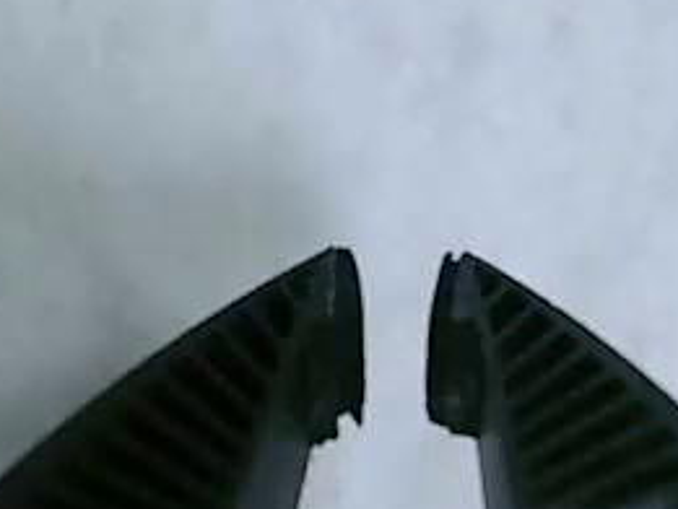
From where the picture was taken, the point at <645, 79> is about 7.0 inches away.
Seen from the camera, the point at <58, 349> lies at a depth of 6.1 inches.
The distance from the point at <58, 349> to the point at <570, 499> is 3.1 inches.
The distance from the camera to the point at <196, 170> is 6.2 inches.
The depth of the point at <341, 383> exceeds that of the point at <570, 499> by 1.2 inches.
